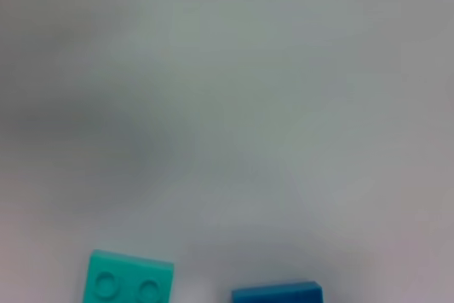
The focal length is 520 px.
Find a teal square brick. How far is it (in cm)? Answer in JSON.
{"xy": [117, 277], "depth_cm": 19.1}
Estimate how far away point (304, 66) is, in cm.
20.3
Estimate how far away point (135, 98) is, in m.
0.20
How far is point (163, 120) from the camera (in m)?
0.20
